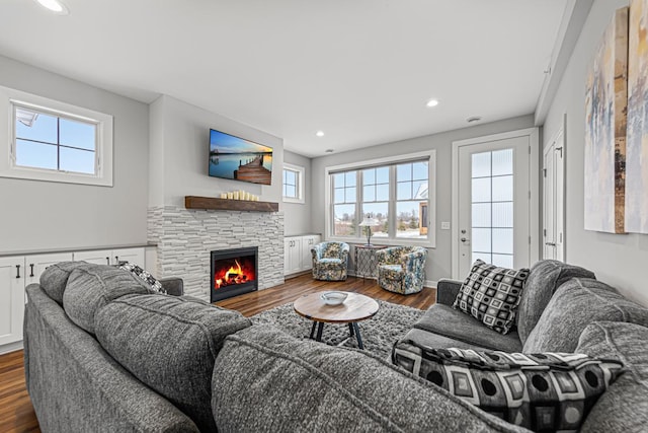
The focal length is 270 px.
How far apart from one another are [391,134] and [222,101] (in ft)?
8.90

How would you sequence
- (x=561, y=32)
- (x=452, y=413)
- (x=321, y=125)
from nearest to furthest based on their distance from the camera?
(x=452, y=413), (x=561, y=32), (x=321, y=125)

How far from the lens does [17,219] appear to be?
99.6 inches

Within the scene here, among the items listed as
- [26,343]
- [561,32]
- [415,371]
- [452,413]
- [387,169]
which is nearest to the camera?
[452,413]

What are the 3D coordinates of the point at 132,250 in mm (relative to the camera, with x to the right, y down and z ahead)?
(-2191, 393, 3043)

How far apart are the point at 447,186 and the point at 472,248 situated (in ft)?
3.48

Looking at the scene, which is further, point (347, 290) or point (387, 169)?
point (387, 169)

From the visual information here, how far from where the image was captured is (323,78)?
2787 millimetres

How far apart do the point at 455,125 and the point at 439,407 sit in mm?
4472

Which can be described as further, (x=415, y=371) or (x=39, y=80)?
(x=39, y=80)

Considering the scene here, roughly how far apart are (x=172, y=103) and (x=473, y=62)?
3355 millimetres

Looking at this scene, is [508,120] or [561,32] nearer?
[561,32]

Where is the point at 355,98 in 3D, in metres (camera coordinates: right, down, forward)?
(0.39, -1.43, 3.25)

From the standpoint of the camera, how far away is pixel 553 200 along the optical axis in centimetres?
282

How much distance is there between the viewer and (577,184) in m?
1.90

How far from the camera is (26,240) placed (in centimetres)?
258

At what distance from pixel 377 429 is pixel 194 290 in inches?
142

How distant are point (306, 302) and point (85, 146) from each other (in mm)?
3044

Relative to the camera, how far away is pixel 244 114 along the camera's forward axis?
3.76 meters

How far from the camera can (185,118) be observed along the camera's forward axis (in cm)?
340

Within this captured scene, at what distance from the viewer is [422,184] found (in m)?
4.72

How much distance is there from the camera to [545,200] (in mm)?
3311

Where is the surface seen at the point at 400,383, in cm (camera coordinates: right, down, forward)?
(12, 26, 42)
